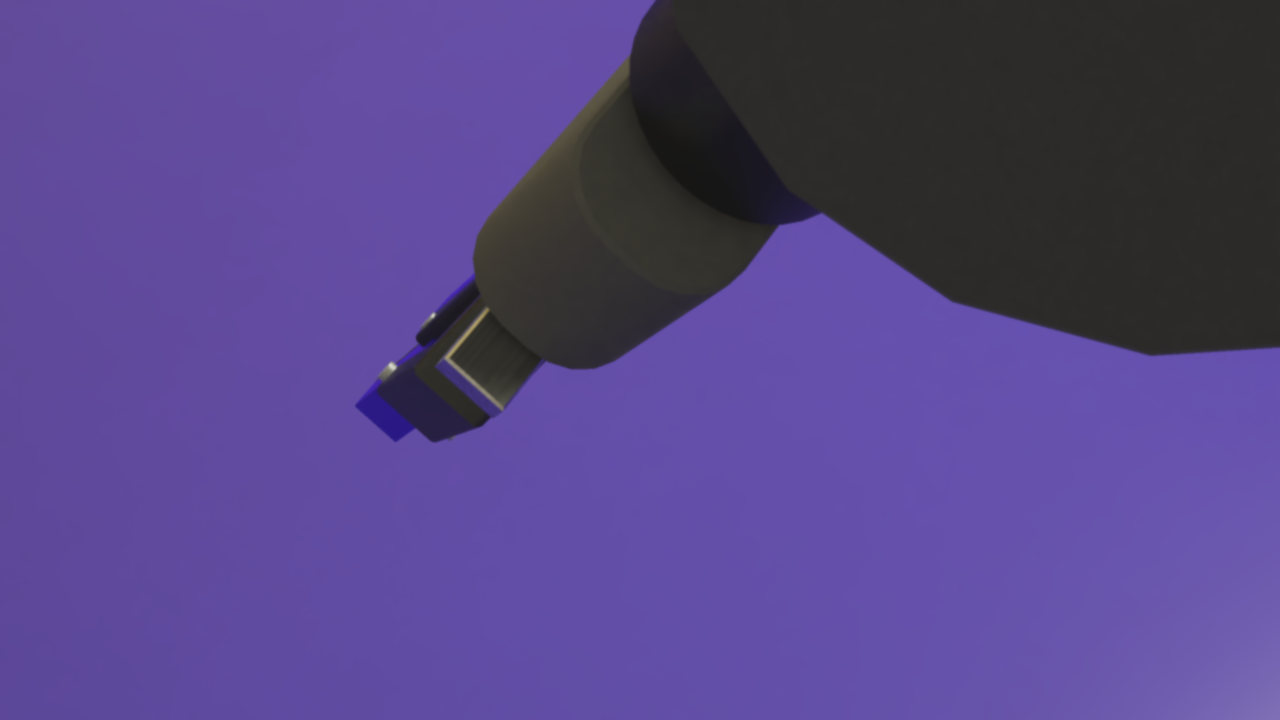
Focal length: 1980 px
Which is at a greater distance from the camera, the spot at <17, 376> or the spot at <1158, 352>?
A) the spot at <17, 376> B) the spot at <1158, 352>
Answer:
A)
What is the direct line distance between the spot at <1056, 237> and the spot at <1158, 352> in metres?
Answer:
0.019 metres
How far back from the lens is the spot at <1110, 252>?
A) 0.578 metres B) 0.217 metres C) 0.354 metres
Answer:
B)
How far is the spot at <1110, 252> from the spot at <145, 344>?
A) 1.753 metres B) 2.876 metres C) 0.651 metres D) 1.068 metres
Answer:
C)
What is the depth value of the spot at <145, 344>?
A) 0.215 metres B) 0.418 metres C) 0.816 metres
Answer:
C)
